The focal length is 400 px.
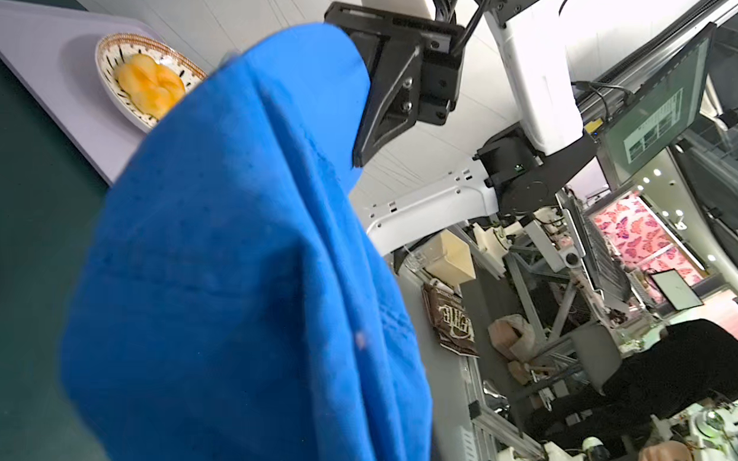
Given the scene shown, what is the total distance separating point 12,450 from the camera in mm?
319

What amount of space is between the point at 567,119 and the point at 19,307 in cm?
54.9

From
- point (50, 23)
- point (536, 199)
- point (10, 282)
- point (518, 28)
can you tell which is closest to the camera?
point (518, 28)

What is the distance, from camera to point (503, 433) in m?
0.838

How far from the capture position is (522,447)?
34.05 inches

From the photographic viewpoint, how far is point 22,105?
0.463m

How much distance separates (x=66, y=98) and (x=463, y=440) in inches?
30.53

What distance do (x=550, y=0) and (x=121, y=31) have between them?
62.4cm

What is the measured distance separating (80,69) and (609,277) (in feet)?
2.840

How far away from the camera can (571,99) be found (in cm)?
40.8

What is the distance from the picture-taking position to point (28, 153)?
44.2 cm

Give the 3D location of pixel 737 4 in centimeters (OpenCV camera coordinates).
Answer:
(62.8, -36.1, 60.5)

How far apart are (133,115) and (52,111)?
0.078 metres

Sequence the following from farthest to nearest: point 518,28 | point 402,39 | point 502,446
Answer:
1. point 502,446
2. point 518,28
3. point 402,39

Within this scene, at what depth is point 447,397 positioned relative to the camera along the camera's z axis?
2.554 ft

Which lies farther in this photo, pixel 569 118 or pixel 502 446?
pixel 502 446

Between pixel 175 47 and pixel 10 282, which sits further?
pixel 175 47

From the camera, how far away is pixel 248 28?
68.0 centimetres

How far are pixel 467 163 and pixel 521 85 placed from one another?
151 millimetres

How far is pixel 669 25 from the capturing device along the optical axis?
651mm

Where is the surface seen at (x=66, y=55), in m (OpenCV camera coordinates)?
(-0.380, -0.209, 0.533)

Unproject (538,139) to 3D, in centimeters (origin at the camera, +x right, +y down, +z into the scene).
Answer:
(20.0, -10.1, 44.8)

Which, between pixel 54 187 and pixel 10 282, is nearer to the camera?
pixel 10 282
